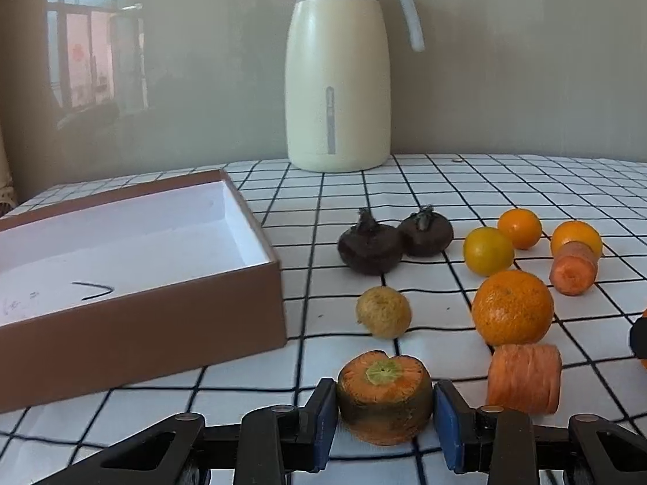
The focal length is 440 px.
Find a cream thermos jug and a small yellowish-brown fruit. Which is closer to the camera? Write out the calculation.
Cream thermos jug: at (336, 68), depth ≈ 43.8 cm
Small yellowish-brown fruit: at (382, 308), depth ≈ 20.2 cm
Comparison: 20.2 < 43.8
Closer: small yellowish-brown fruit
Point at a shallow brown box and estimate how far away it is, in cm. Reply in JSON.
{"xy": [73, 334], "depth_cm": 15.2}
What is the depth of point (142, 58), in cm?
49.5
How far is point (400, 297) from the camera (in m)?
0.21
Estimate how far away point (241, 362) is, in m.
0.20
